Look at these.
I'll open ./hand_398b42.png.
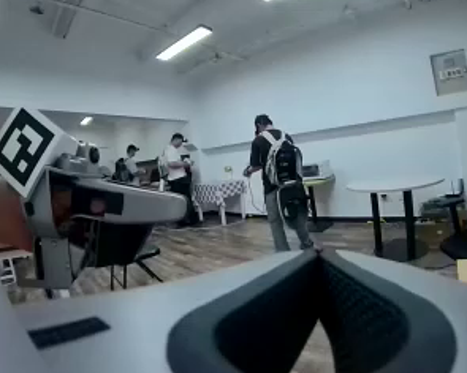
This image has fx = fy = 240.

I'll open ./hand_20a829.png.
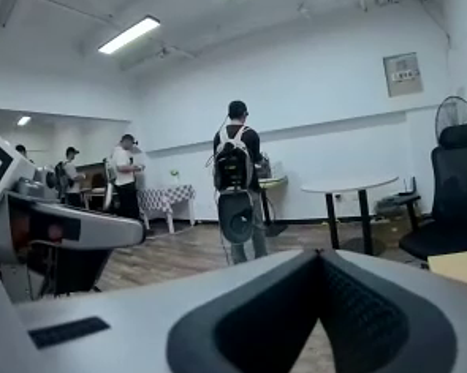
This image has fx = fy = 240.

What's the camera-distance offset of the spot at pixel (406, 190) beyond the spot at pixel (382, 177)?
0.52 m
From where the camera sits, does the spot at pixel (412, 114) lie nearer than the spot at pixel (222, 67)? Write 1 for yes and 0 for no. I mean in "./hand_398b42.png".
1
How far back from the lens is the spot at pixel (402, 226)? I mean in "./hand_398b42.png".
2.58 m
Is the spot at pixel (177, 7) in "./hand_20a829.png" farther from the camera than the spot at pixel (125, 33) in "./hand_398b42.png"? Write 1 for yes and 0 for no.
0
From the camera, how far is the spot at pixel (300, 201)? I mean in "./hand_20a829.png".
3.50 m
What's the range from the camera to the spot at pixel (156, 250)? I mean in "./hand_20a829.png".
3.54 m
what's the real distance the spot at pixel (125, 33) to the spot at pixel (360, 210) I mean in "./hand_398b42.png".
4.92 m
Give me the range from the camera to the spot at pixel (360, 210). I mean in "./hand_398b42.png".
3.19 m
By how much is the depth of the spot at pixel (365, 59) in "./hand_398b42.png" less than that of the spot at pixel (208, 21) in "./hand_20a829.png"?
0.70 m
